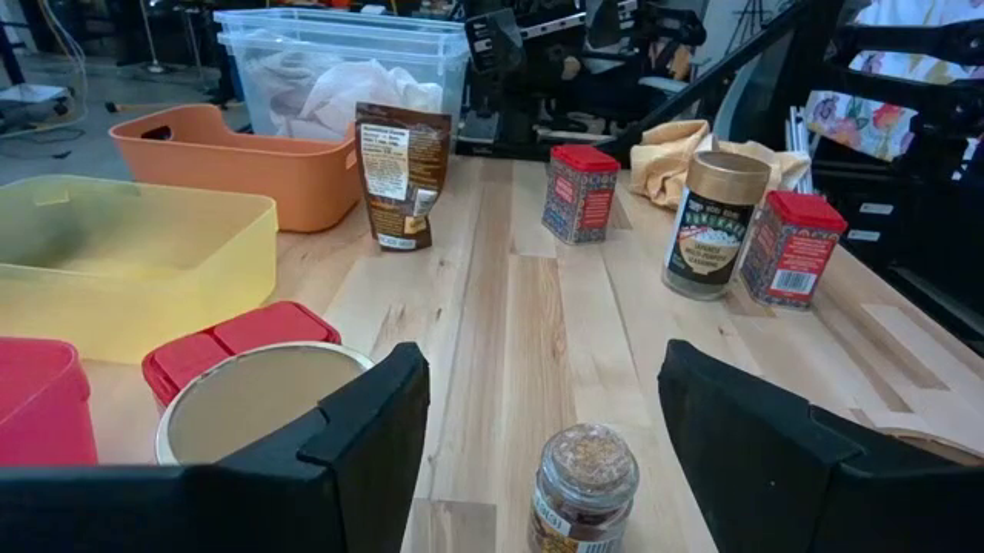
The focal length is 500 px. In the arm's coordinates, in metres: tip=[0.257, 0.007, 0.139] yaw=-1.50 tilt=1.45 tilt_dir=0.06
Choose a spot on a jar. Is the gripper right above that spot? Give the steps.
Jar: at (583, 490)
Going straight down, the gripper lands: below the image
Offset right in the image ≈ 0.029 m
Offset up in the image ≈ 0.044 m
Image right, in the arm's axes = (cos(yaw), sin(yaw)) = (cos(-1.50), sin(-1.50)) = (0.071, -0.997)
Image up, in the arm's axes = (-sin(yaw), cos(yaw)) = (0.997, 0.071)
Move = offset right · image right + offset up · image up = 0.029 · (0.071, -0.997) + 0.044 · (0.997, 0.071) = (0.046, -0.026) m
Target = tip + move = (0.257, 0.007) + (0.046, -0.026) = (0.303, -0.019) m
Length of the move = √(0.046² + (-0.026)²) = 0.053 m
Lined up (within 0.02 m)? 0.053 ≥ 0.02, so no
